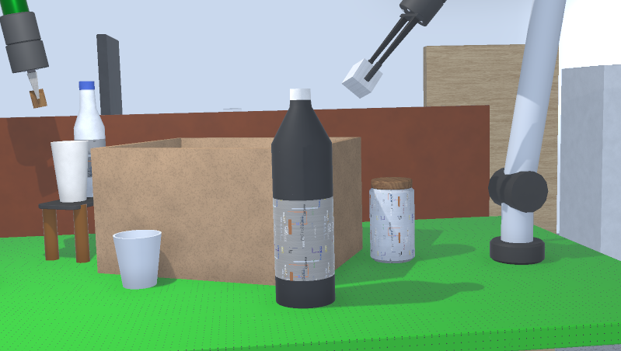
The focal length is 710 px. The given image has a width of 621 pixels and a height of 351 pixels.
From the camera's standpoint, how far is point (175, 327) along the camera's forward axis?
0.937 m

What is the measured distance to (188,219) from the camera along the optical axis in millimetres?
1173

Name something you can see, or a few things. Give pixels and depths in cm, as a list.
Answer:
- cup (138, 257): 112.0 cm
- bottle (303, 207): 98.9 cm
- block (38, 101): 149.1 cm

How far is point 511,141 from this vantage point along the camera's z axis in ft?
4.085

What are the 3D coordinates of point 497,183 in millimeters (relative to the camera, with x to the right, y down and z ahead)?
(332, 15, 1259)

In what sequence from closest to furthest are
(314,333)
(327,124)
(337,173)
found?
(314,333) < (337,173) < (327,124)

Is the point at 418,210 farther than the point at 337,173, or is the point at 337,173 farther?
the point at 418,210

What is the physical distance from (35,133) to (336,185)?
2.992ft

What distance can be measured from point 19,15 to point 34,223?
57.2 cm

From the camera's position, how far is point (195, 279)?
46.49 inches

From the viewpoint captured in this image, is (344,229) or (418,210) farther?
(418,210)

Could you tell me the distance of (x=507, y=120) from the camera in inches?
109.05

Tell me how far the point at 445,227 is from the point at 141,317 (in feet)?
2.696

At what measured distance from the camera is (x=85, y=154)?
1.359 metres

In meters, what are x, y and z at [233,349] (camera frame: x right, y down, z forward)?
(-0.093, 0.212, 0.860)

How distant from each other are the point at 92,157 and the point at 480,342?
0.720 metres

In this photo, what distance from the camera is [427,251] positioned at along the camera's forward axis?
53.07 inches

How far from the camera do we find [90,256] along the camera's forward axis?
1.381 m
